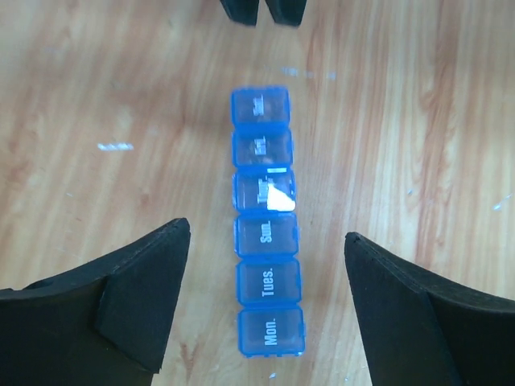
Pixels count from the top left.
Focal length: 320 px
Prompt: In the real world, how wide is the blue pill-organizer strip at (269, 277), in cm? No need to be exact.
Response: 4

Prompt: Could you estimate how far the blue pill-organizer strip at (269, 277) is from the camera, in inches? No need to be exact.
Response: 7

